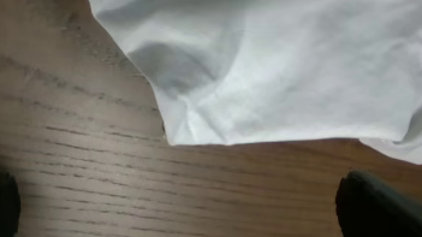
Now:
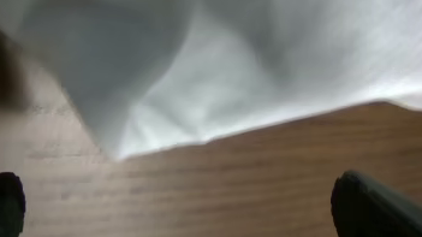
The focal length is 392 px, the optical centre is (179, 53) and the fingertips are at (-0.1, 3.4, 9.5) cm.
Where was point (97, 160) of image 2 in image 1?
[155, 145]
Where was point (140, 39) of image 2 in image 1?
[199, 71]
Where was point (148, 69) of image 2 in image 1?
[201, 90]
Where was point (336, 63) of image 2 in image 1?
[323, 106]
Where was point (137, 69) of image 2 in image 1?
[195, 88]
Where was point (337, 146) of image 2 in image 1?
[326, 173]
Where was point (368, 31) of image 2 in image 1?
[348, 89]
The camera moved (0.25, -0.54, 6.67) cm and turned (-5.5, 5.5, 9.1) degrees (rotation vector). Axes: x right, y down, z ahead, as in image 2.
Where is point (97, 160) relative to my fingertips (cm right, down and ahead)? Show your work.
In image 1: (155, 145)
Lens distortion: small
With the camera's turn undone = (155, 145) rotated by (5.5, -5.5, -9.1) degrees = (130, 112)
Shift in y = 112 - 160 = -48 px
Pixels from centre = 112 - 53 = 59 px
Depth = (focal length · move down - pixels from centre · move ahead) / shift = (392 · (-0.54) - 59 · 6.67) / (-48) = (-211.68 - 393.53) / (-48) = -605.21 / (-48) = 12.6 cm
Right of the camera = (x - centre x) · depth / focal length = (97 - 179) · 12.6 / 392 = -2.6 cm
Down from the camera = (y - centre y) · depth / focal length = (160 - 53) · 12.6 / 392 = 3.4 cm
From the fingertips = (right, down, depth) - fingertips = (-2.6, 3.4, 12.6) - (-0.1, 3.4, 9.5) = (-2.5, 0.0, 3.1) cm
Between the fingers? no
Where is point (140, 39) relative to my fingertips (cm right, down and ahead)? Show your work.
In image 1: (199, 71)
Lens distortion: small
With the camera's turn undone = (199, 71) rotated by (5.5, -5.5, -9.1) degrees = (161, 33)
Shift in x = 161 - 140 = 21 px
Pixels from centre = 161 - 179 = -18 px
Depth = (focal length · move right - pixels from centre · move ahead) / shift = (392 · 0.25 - (-18) · 6.67) / 21 = (98 - (-120.06)) / 21 = 218.06 / 21 = 10.4 cm
Right of the camera = (x - centre x) · depth / focal length = (140 - 179) · 10.4 / 392 = -1.0 cm
Down from the camera = (y - centre y) · depth / focal length = (39 - 53) · 10.4 / 392 = -0.4 cm
From the fingertips = (right, down, depth) - fingertips = (-1.0, -0.4, 10.4) - (-0.1, 3.4, 9.5) = (-0.9, -3.8, 0.9) cm
Between the fingers? no
